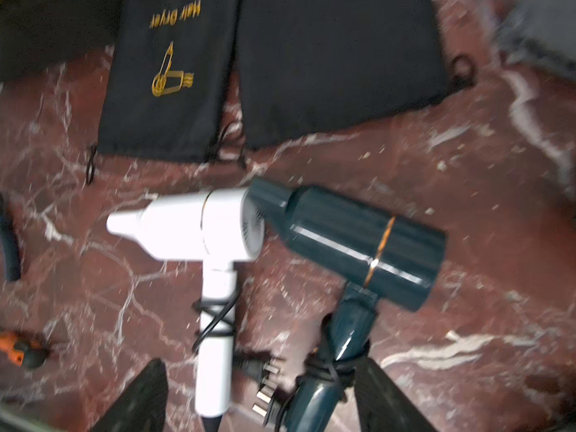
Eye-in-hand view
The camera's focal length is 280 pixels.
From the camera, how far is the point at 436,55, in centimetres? Maybe 26.6 cm.
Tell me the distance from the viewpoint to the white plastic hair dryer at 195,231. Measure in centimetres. Maybe 25.5 cm.
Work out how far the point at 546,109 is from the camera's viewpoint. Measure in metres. I'd say 0.256 m.
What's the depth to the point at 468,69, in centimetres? It's 27.2 cm away.
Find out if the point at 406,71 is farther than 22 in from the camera No
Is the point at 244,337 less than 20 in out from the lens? Yes
